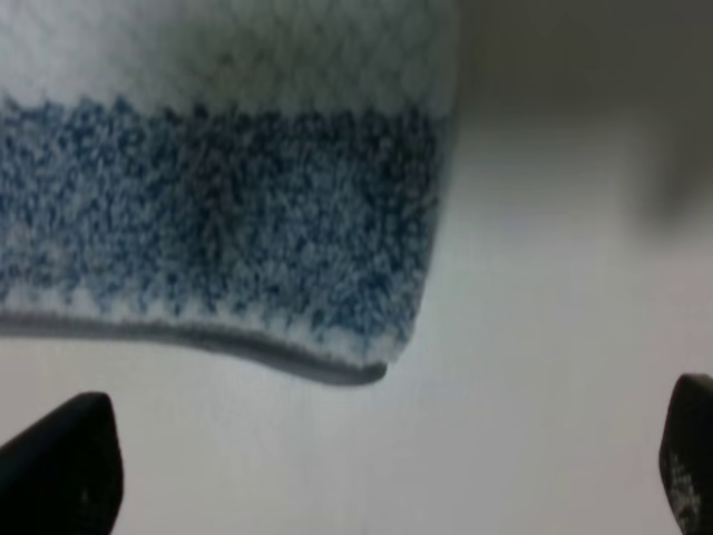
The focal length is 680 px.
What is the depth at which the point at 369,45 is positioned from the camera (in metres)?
0.139

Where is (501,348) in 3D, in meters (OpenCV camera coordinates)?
(0.038, 0.022, 0.176)

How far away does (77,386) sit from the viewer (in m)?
0.188

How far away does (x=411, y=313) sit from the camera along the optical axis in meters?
0.153

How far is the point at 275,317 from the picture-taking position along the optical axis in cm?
15.5

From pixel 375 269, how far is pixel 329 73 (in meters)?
0.042

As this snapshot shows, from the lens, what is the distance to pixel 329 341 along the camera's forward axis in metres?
0.149

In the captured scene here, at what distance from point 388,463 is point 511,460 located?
0.034m

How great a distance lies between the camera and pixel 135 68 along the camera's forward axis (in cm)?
14.8

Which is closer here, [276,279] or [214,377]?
[276,279]

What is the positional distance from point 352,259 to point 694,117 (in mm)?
83

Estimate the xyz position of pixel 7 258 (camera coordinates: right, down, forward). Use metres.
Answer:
(-0.083, -0.001, 0.163)

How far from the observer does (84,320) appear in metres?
0.163

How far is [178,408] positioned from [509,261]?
0.323 feet

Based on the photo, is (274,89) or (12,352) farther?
(12,352)

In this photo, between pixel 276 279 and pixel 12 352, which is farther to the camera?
pixel 12 352

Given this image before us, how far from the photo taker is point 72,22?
14.8 cm

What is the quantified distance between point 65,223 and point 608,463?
154mm

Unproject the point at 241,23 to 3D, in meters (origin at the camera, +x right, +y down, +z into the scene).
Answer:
(-0.024, -0.051, 0.144)

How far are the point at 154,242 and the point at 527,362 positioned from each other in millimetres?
99

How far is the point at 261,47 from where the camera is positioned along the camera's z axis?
0.473 feet
